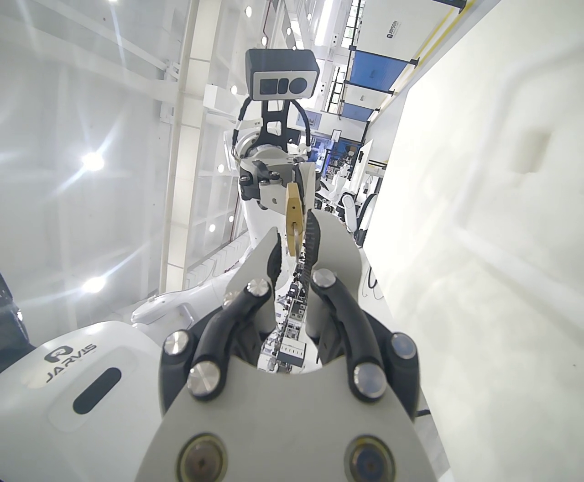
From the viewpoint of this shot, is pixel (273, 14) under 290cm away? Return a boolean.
false
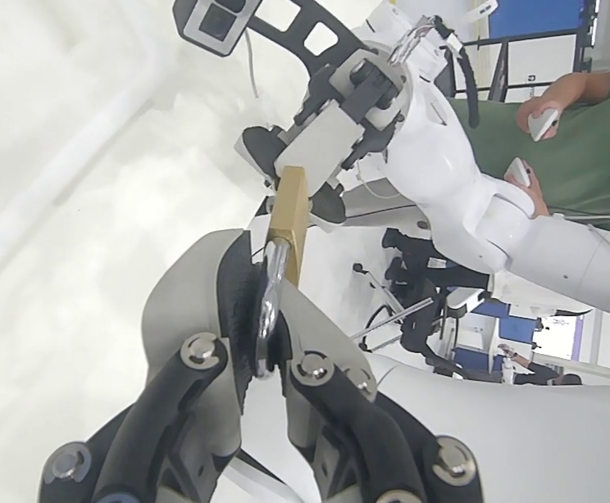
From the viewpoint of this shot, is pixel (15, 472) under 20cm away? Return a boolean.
false
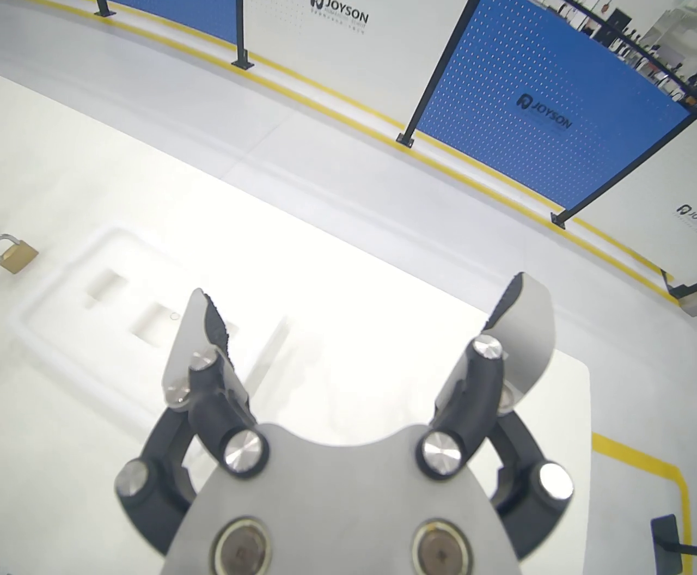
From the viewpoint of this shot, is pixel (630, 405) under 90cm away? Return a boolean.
false
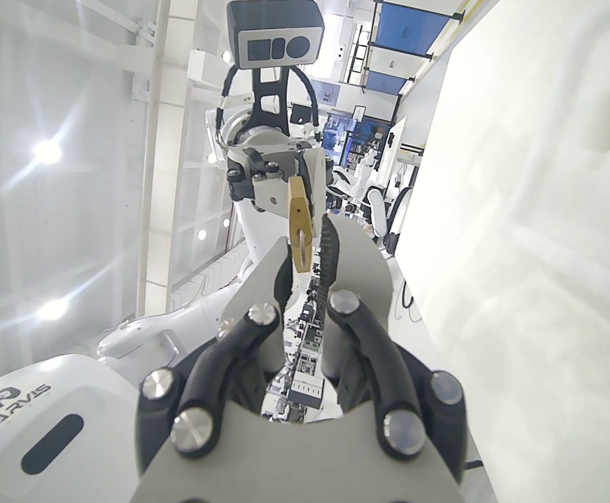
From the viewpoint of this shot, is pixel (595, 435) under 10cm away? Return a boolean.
false
